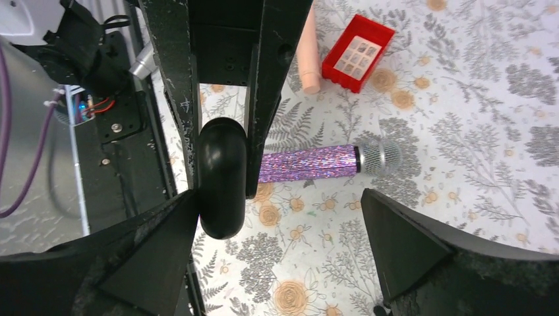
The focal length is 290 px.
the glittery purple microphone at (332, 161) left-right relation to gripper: right
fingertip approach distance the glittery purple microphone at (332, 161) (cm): 14.4
